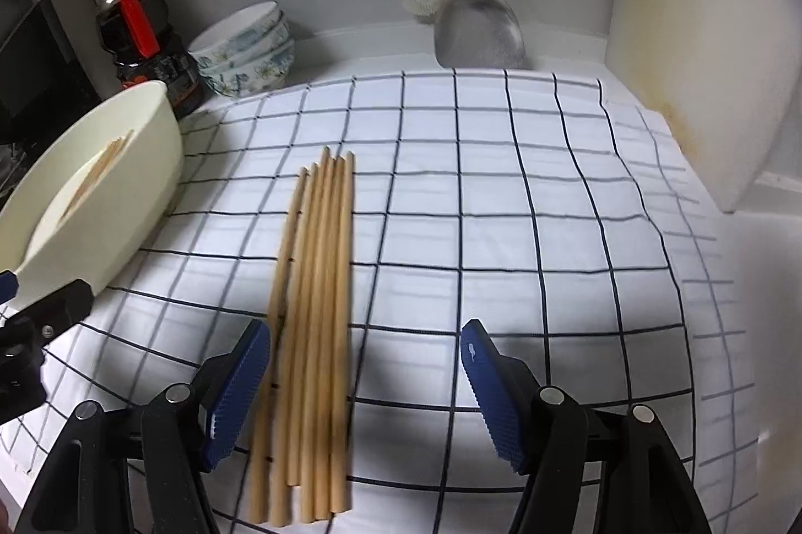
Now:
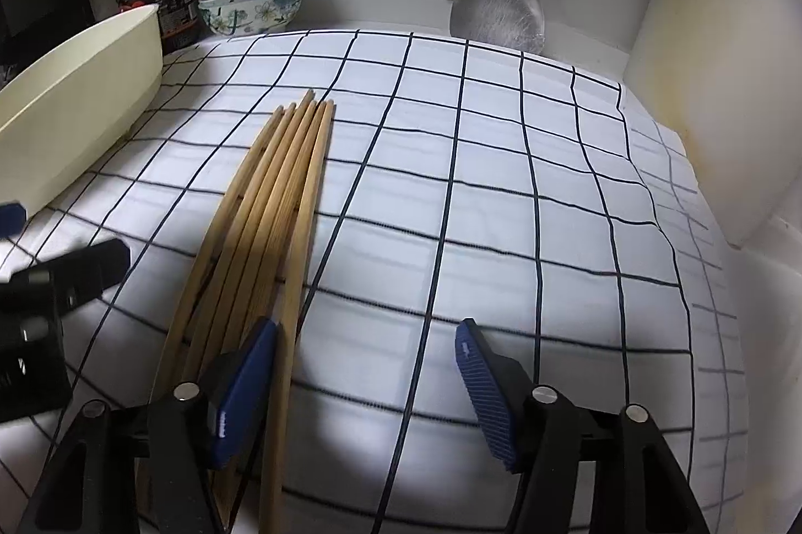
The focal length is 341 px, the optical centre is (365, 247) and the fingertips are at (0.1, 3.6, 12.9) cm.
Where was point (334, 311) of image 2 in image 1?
[383, 342]
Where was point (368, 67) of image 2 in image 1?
[372, 115]
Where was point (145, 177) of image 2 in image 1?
[198, 250]
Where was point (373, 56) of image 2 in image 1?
[374, 102]
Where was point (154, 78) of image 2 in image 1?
[178, 152]
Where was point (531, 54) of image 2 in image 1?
[513, 71]
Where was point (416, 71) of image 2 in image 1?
[414, 110]
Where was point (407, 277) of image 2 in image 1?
[436, 305]
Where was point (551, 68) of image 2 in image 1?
[533, 81]
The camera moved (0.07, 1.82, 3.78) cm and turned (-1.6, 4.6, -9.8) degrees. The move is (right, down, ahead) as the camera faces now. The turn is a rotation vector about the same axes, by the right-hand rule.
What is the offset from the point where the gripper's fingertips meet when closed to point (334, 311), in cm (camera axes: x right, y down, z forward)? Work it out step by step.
Same point in image 1: (383, 342)
Lens distortion: too large to triangulate
Depth by eye: about 13.1 cm
Right of the camera = (x - centre x) * depth / focal length = (334 - 365) * 13.1 / 341 = -1.2 cm
Down from the camera = (y - centre y) * depth / focal length = (311 - 247) * 13.1 / 341 = 2.5 cm
From the fingertips = (right, down, depth) - fingertips = (-1.2, 2.5, 13.1) - (0.1, 3.6, 12.9) = (-1.3, -1.1, 0.2) cm
Would the fingertips close on that exact spot? maybe
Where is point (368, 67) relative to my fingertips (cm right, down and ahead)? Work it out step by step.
Same point in image 1: (372, 115)
Lens distortion: too large to triangulate
Depth by eye: about 23.8 cm
Right of the camera: about 0.2 cm
Down from the camera: about -14.0 cm
From the fingertips = (right, down, depth) - fingertips = (0.2, -14.0, 23.8) - (0.1, 3.6, 12.9) = (0.1, -17.6, 10.9) cm
Would the fingertips close on that exact spot? no
